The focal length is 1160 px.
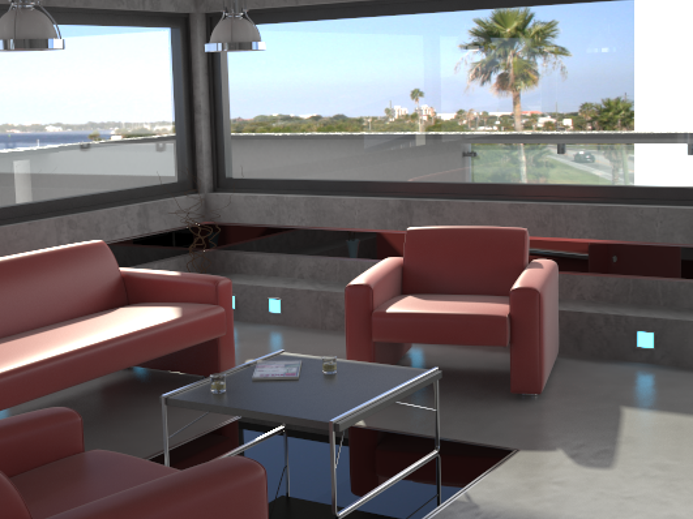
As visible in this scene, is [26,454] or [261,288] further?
[261,288]

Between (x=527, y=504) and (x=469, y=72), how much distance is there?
13.6 feet

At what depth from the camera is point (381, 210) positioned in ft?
28.9

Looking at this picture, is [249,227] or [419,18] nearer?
[419,18]

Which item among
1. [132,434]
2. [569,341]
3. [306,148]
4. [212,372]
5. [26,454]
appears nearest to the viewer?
[26,454]

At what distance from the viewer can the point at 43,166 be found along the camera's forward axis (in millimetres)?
8245

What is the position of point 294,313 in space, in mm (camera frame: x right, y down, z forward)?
(-402, 415, 8895)

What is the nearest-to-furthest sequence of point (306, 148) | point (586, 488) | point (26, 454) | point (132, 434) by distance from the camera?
point (26, 454)
point (586, 488)
point (132, 434)
point (306, 148)

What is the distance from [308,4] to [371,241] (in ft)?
6.25

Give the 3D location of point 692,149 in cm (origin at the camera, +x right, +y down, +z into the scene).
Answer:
(230, -74, 776)

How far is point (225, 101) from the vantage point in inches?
379

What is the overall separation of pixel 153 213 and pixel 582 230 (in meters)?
3.33

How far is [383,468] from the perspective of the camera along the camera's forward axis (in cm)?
565

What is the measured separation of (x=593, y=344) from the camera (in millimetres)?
7706

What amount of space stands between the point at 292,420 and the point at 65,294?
100 inches

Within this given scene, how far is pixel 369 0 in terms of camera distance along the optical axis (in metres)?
8.73

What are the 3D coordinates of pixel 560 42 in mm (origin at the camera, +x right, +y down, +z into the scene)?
(1493, -1519, 8100)

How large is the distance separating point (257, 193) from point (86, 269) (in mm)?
2478

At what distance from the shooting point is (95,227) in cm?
854

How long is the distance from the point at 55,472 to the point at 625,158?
5.07m

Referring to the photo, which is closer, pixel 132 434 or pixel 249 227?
pixel 132 434

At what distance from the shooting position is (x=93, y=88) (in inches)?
340

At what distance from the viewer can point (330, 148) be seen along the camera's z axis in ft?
30.1
